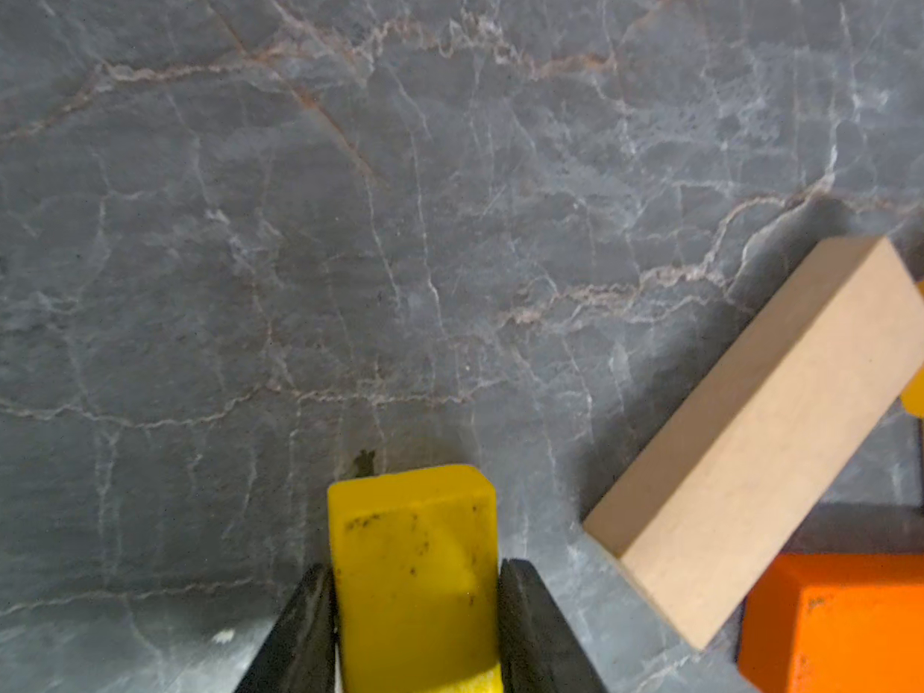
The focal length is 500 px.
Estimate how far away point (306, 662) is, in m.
0.07
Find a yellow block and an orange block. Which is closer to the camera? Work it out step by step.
Yellow block: pixel (414, 524), depth ≈ 8.1 cm
Orange block: pixel (866, 632), depth ≈ 11.5 cm
Depths: 8.1 < 11.5
Closer: yellow block
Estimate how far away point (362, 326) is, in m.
0.10
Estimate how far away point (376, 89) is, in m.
0.09
